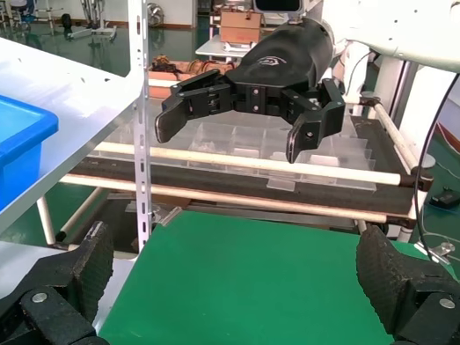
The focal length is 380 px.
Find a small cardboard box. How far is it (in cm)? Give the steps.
Position in the image: (239, 24)
Edges: (220, 26), (260, 29)
Span in the image = sqrt((260 - 220)^2 + (29 - 26)^2) = 40 px
Physical span: about 34.6 cm
Depth = focal length * physical span / span in the image = 380 * 34.6 / 40 = 328.7 cm
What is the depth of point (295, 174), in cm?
100.1
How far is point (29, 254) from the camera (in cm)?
91.4
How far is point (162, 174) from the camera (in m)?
1.026
